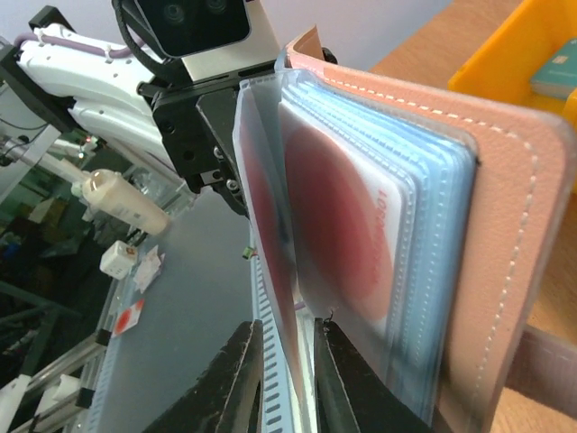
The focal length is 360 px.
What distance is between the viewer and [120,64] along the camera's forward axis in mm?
330

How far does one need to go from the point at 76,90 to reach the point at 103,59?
0.057 meters

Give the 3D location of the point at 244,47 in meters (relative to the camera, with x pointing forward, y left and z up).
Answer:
(0.176, 0.020, 0.083)

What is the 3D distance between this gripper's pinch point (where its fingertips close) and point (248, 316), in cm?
37.8

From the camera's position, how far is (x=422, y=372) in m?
0.079

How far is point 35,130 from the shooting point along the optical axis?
0.769 metres

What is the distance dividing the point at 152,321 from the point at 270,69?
55.3 cm

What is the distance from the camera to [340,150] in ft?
0.262

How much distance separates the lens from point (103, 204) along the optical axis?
71.0 centimetres

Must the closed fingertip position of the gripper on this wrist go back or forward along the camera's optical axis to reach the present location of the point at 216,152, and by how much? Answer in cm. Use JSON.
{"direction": "forward", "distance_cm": 7.9}

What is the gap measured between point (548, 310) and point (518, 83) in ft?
0.747

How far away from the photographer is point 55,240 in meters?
5.141

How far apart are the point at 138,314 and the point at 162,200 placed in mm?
352

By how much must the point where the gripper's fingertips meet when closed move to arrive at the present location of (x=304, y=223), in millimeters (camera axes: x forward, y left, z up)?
(13, -5, 31)

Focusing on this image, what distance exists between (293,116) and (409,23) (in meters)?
0.673

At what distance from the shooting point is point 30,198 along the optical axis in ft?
17.385

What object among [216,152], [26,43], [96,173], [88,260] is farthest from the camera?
[88,260]

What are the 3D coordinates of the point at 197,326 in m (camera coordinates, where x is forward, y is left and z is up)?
(0.519, 0.129, -0.164)

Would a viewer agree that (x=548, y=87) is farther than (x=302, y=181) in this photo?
Yes

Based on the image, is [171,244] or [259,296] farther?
[171,244]

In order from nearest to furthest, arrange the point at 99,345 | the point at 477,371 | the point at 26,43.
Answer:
the point at 477,371 < the point at 26,43 < the point at 99,345

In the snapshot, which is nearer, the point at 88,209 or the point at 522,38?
the point at 522,38

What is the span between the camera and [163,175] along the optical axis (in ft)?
2.677

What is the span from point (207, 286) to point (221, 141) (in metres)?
0.444

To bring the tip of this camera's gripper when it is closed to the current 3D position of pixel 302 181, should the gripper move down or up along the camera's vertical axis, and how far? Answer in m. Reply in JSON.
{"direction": "up", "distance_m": 0.043}

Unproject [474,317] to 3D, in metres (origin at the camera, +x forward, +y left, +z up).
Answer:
(0.065, -0.035, -0.019)

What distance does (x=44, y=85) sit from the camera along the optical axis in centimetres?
38.2
